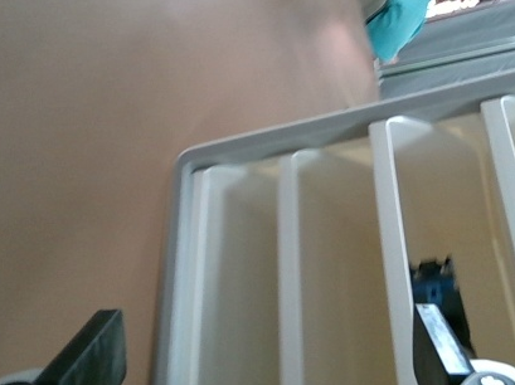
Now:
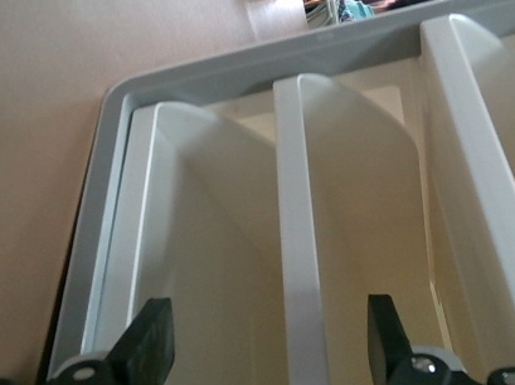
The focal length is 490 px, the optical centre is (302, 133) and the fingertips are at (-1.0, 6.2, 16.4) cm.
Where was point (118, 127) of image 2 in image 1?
[182, 191]
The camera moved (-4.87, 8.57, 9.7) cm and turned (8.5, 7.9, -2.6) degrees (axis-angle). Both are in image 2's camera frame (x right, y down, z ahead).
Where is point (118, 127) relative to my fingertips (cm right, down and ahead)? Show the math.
Same point in image 1: (182, 191)
Lens distortion: small
With the camera's turn undone = (182, 191) rotated by (-8.5, -7.9, 2.6) degrees = (98, 264)
Parallax in y = 264 - 127 = 137 px
Pixels from centre = 264 - 133 = 131 px
Depth = (focal length * move down - pixels from centre * move ahead) / parallax = (490 * 8.57 - 131 * 9.7) / 137 = (4199.3 - 1270.7) / 137 = 2928.6 / 137 = 21.4 cm
Right of the camera = (x - centre x) * depth / focal length = (118 - 302) * 21.4 / 490 = -8.0 cm
Down from the camera = (y - centre y) * depth / focal length = (127 - 133) * 21.4 / 490 = -0.3 cm
Offset = (right, down, depth) - fingertips = (-8.0, -0.3, 21.4) - (-1.0, 6.2, 16.4) = (-7.0, -6.5, 5.0) cm
Between the fingers? no
